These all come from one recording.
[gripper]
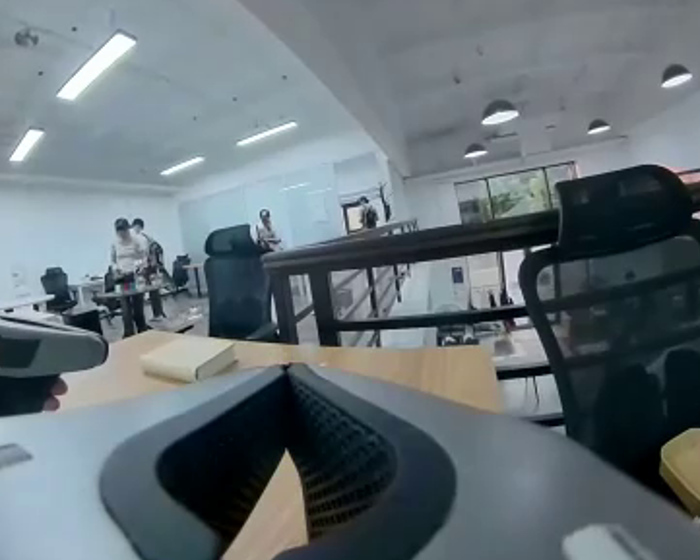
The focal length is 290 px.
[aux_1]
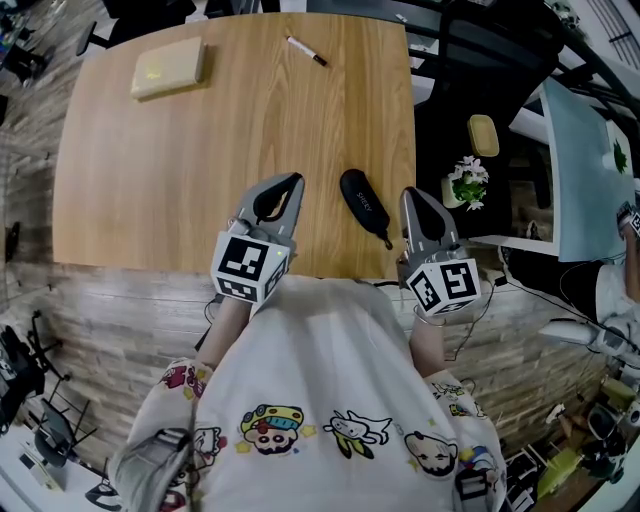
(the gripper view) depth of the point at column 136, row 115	3.13 metres.
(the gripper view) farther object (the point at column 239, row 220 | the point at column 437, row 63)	The point at column 239, row 220.
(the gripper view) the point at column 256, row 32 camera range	2.32 metres.
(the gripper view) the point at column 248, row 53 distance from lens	2.62 metres.
